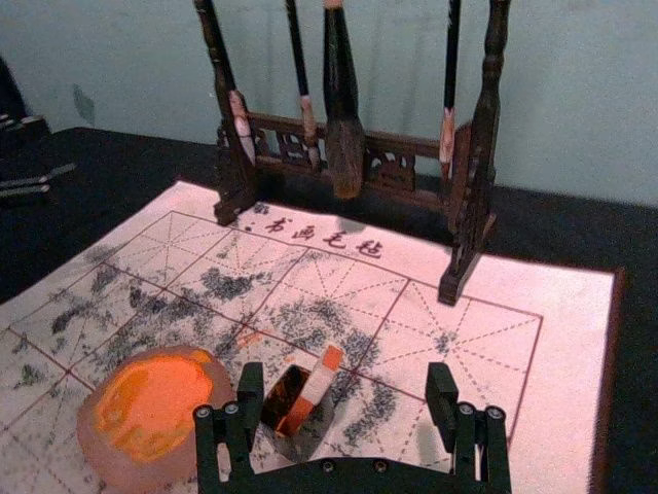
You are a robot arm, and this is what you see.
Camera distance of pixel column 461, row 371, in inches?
10.3 inches
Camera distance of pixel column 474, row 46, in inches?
14.1 inches
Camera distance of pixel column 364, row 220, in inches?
15.8 inches
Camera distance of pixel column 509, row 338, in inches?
10.9 inches
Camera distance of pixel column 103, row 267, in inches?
16.2 inches
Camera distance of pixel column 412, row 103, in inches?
16.5 inches
